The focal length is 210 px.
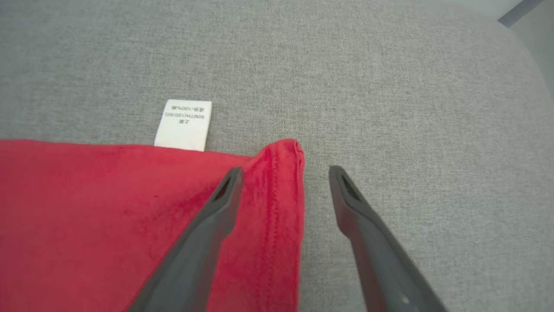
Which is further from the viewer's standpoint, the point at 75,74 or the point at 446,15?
the point at 446,15

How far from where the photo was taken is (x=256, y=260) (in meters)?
0.11

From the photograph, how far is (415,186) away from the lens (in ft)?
0.45

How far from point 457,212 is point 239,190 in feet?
0.47

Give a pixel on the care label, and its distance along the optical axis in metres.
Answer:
[183, 124], 0.121 metres

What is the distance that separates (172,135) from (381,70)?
0.15 meters

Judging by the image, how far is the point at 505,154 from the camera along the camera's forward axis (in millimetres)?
160

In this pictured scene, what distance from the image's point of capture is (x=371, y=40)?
16.5cm

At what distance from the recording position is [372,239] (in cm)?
6.7

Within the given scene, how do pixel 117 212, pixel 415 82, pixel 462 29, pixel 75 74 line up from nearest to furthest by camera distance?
pixel 117 212 < pixel 75 74 < pixel 415 82 < pixel 462 29

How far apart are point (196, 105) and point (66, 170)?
72 millimetres

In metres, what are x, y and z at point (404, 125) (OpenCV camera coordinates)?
(0.089, -0.021, 0.148)

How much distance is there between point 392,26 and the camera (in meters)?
0.17

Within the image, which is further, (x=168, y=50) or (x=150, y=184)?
(x=168, y=50)

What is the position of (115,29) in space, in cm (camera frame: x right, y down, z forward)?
(-10.5, -8.2, 13.4)

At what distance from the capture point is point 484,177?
15.0 cm

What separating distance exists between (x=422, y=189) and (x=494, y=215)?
61 mm

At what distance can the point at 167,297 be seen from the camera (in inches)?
2.04
